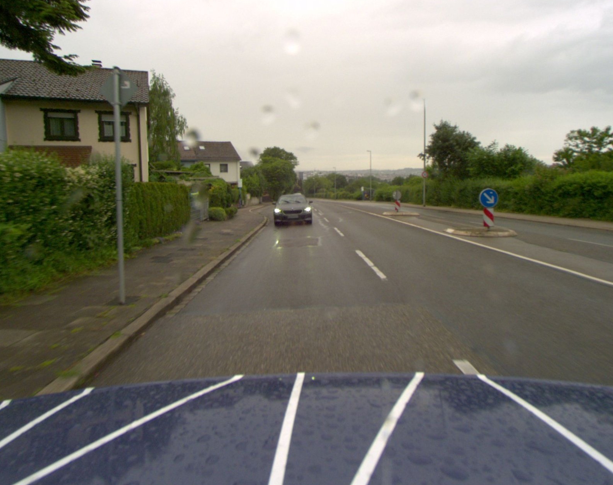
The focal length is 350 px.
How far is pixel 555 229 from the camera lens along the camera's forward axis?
14.8m

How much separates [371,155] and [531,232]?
194ft

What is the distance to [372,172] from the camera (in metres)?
70.6

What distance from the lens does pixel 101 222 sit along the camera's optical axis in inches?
287

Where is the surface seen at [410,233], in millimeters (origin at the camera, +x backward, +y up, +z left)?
(-12954, 370, -3768)

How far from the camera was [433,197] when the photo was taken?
34447 millimetres

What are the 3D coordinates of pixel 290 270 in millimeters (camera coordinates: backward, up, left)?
(-7808, -560, 369)

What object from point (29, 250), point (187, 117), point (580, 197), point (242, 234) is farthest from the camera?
point (187, 117)

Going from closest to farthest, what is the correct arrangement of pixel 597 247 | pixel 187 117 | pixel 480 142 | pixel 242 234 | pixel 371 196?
1. pixel 597 247
2. pixel 242 234
3. pixel 480 142
4. pixel 187 117
5. pixel 371 196

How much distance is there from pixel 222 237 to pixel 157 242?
2670 mm

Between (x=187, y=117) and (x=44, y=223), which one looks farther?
(x=187, y=117)

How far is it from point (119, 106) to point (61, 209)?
107 inches

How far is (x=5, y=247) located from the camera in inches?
154

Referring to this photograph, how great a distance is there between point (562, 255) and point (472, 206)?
20.1 metres

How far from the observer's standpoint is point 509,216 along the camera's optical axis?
21.0m

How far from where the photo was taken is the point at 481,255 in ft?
28.6

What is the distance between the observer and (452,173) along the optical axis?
32.5m

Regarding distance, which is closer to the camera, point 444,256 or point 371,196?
point 444,256

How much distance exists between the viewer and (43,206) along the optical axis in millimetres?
5604

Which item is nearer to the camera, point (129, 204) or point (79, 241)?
point (79, 241)

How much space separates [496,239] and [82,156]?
1808 cm

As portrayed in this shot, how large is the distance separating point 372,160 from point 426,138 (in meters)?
38.3

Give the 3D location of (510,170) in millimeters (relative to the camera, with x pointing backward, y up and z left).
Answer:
(-25455, 5353, -14878)
